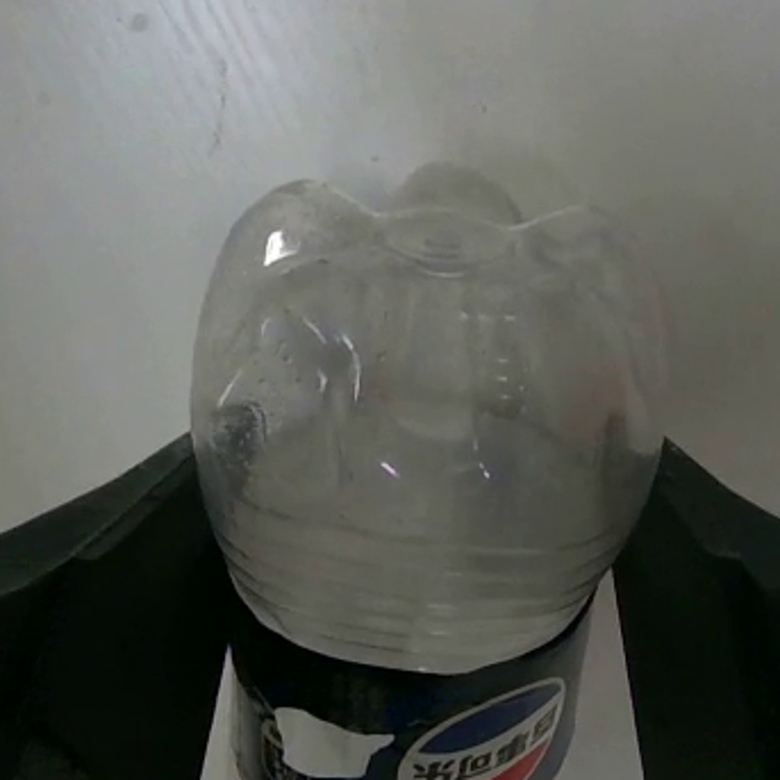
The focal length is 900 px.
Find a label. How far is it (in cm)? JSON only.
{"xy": [369, 765], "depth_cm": 11.9}
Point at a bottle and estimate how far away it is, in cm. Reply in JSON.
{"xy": [426, 435], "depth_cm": 11.1}
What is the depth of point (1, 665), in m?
0.07
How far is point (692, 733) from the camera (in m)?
0.09
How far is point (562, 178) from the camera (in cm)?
14.3
